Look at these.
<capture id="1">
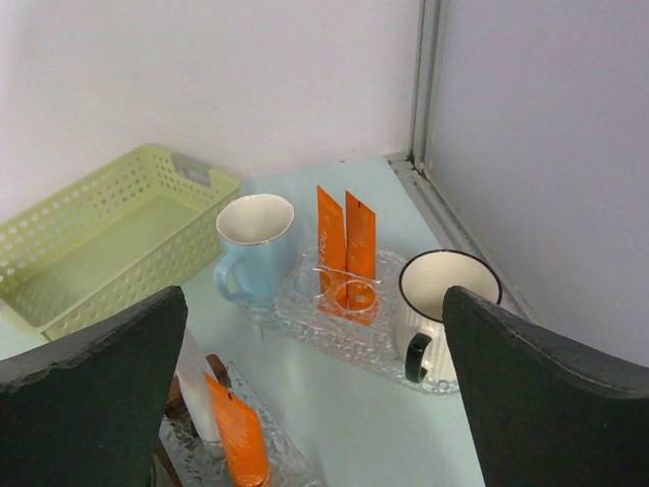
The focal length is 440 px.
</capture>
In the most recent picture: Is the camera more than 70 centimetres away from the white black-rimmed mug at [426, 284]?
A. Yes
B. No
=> B
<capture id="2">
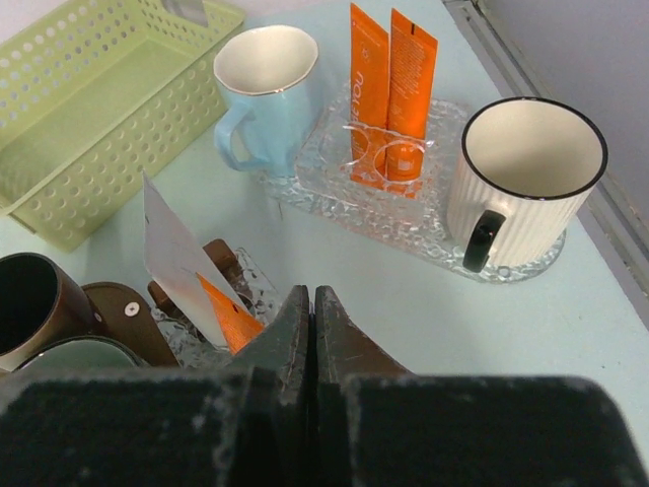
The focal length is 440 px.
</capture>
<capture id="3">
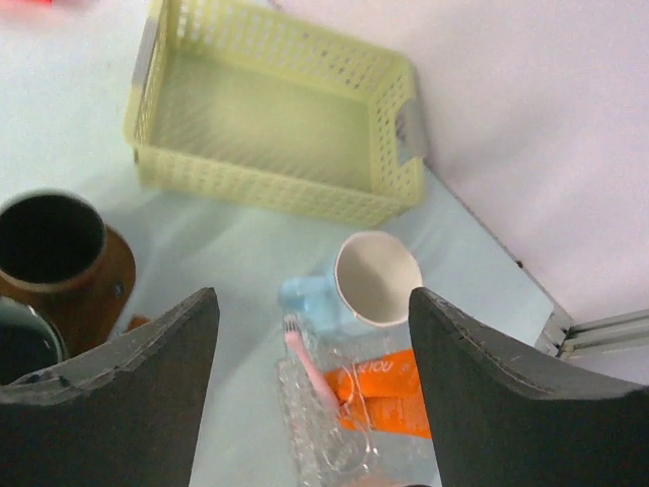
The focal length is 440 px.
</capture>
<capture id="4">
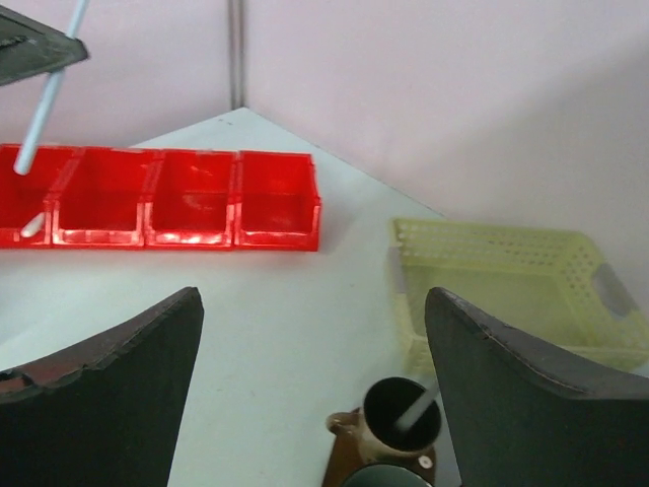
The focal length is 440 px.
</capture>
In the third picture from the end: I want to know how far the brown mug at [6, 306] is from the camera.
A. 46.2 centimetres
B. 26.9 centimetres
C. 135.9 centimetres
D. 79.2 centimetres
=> B
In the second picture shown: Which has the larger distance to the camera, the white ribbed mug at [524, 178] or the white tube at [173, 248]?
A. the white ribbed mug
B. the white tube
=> A
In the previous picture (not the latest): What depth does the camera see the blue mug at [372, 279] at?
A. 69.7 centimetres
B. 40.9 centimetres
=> B
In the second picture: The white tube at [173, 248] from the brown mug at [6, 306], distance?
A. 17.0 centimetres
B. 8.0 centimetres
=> A
